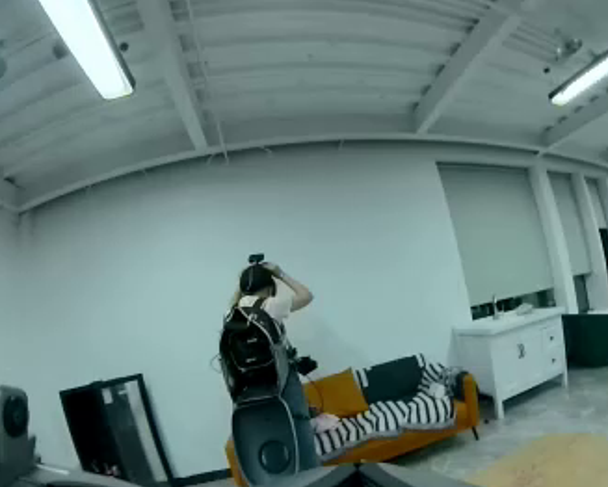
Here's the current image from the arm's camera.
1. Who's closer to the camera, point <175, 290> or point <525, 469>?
point <525, 469>
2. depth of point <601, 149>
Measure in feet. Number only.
9.8
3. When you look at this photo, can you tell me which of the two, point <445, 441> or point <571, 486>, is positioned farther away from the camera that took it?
point <445, 441>
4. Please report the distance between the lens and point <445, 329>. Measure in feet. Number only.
7.5
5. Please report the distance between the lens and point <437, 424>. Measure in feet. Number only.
4.6
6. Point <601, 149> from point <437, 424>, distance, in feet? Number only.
16.0
